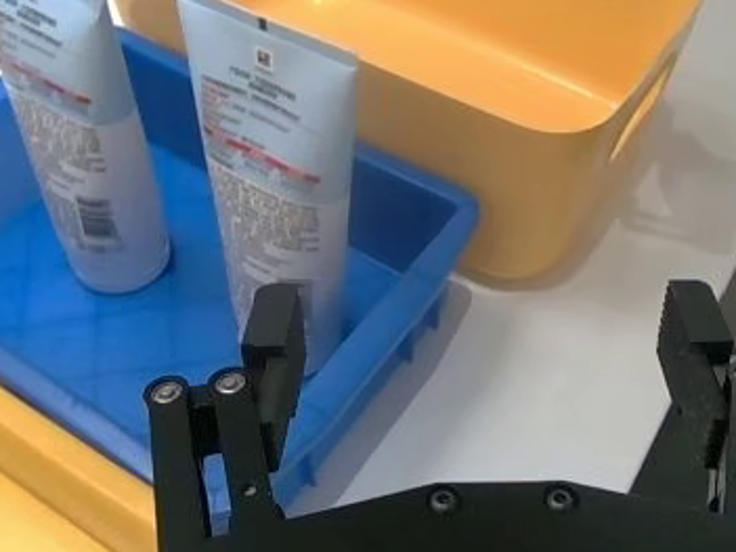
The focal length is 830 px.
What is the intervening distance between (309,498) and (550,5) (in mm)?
329

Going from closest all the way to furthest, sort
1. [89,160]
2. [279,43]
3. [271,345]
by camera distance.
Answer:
[271,345]
[279,43]
[89,160]

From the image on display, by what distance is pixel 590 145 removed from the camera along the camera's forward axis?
0.349 m

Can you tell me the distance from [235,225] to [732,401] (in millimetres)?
235

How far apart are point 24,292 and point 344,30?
0.271m

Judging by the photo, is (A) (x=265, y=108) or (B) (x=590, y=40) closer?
(A) (x=265, y=108)

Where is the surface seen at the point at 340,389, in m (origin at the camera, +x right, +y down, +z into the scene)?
(-0.009, 0.043, 0.321)

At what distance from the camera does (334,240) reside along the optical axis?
0.335 metres

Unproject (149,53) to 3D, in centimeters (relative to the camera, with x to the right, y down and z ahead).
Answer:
(-11.5, -11.9, 44.5)

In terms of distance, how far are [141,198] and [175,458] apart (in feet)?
0.881

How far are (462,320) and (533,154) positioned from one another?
0.114 m

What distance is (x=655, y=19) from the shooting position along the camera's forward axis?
1.552 feet

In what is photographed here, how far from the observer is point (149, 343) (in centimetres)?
42.4

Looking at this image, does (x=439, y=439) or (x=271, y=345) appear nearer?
(x=271, y=345)

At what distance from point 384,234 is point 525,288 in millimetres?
84

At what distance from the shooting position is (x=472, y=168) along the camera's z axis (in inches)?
14.91

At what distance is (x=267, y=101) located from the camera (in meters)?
0.296

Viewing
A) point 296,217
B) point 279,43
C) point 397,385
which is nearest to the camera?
point 279,43

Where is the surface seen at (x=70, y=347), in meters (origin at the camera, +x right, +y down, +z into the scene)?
(-0.144, 0.034, 0.422)

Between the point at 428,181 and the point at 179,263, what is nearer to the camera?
the point at 428,181

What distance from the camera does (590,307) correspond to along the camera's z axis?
1.447 ft

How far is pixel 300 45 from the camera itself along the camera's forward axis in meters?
0.271

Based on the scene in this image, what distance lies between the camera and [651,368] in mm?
415
